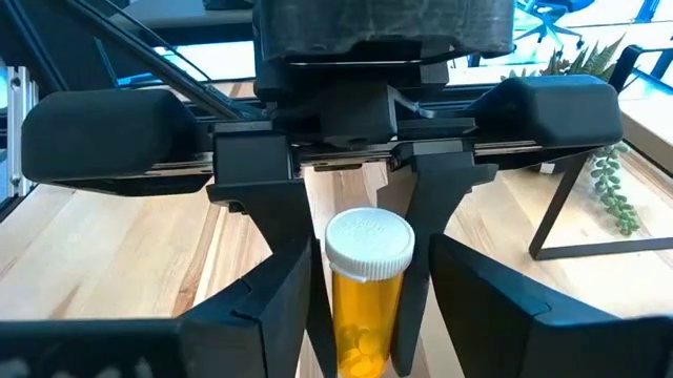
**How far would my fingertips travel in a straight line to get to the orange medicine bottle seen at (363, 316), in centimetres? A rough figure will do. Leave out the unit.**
2

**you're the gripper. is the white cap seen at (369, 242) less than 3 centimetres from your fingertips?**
Yes.

